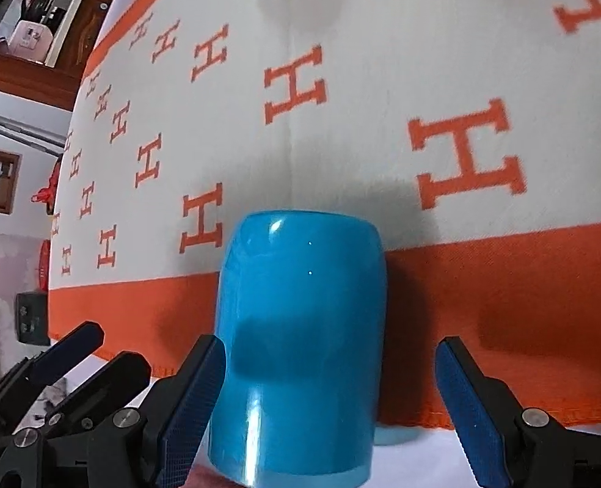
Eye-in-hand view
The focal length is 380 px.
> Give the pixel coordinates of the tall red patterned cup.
not visible
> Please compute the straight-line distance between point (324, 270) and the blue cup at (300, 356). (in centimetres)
~3.0 cm
